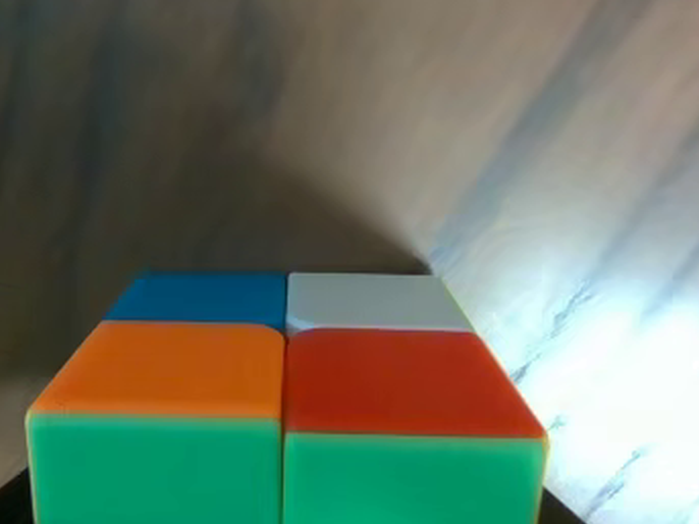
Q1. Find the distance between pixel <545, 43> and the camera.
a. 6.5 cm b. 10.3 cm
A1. b. 10.3 cm

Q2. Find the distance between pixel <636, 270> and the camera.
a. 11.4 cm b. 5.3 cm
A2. a. 11.4 cm

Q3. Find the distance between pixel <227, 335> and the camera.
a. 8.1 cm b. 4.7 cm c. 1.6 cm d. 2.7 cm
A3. a. 8.1 cm

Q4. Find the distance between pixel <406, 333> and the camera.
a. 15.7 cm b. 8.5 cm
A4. b. 8.5 cm

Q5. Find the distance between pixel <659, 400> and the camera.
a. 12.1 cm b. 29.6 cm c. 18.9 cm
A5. a. 12.1 cm

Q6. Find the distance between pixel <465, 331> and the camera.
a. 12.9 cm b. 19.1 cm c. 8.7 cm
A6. c. 8.7 cm

